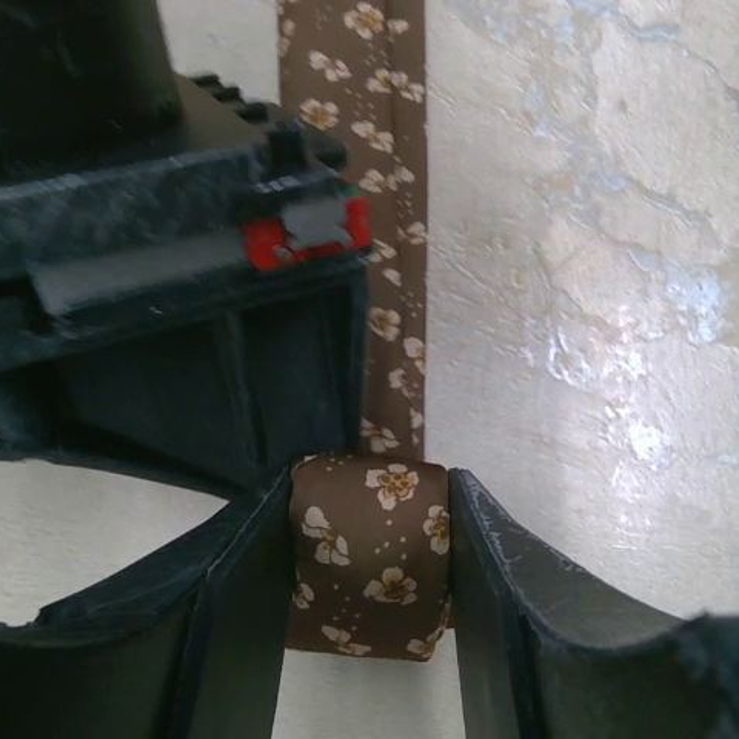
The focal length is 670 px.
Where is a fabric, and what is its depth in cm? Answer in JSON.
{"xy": [370, 514], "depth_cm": 13.3}
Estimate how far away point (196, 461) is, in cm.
13.7
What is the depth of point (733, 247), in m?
0.199
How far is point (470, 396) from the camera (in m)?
0.188
